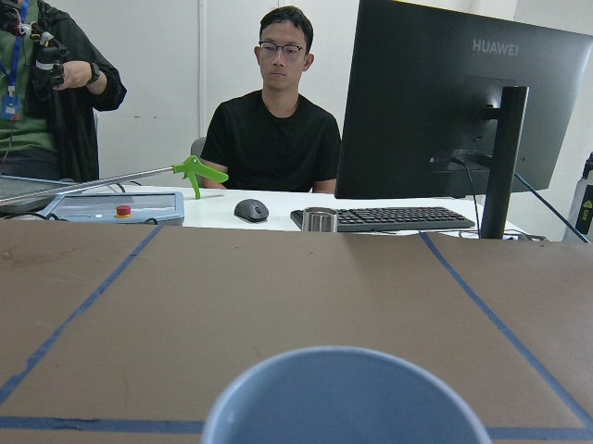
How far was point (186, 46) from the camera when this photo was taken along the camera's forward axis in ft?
7.836

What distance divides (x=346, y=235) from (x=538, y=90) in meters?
0.497

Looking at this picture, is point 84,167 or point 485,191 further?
point 84,167

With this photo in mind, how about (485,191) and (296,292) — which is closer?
(296,292)

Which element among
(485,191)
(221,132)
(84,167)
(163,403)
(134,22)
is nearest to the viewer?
(163,403)

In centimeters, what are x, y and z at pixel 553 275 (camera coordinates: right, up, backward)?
(32.5, -7.0, -54.4)

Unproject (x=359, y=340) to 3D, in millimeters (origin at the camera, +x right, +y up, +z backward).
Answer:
(55, -106, -376)

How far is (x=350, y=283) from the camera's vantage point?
48.8 centimetres

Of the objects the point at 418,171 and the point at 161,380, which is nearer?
the point at 161,380

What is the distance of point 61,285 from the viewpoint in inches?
17.56

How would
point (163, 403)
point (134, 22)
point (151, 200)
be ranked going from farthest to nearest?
point (134, 22)
point (151, 200)
point (163, 403)

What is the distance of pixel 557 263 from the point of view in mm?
584

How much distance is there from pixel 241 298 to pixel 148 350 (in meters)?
0.115

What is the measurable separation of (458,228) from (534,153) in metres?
0.272

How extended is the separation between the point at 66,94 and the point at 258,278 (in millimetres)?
1477

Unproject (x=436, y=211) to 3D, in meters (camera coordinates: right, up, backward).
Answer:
(0.374, 0.025, -1.151)

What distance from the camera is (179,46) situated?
7.829 ft

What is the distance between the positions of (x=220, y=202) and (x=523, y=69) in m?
0.783

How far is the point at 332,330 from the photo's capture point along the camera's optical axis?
39.0cm

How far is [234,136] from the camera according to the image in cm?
148.9

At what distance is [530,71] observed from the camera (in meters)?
0.786

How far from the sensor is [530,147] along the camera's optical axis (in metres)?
0.859

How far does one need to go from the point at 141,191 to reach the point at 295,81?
652 mm
